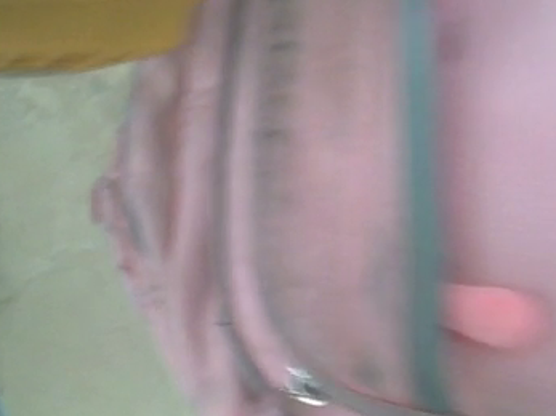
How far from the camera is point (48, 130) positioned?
374 mm

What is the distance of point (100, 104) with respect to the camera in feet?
1.187

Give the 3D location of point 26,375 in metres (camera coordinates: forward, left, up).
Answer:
(0.311, 0.131, -0.087)

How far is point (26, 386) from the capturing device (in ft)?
1.011

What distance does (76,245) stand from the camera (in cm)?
32.9

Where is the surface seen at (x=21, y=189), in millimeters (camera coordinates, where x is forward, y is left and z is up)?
(366, 153, 11)

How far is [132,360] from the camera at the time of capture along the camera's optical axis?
0.940 feet

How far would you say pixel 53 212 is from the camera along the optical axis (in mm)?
346

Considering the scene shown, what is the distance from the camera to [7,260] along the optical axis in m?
0.350

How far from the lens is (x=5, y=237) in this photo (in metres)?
0.356

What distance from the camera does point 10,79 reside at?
403 millimetres
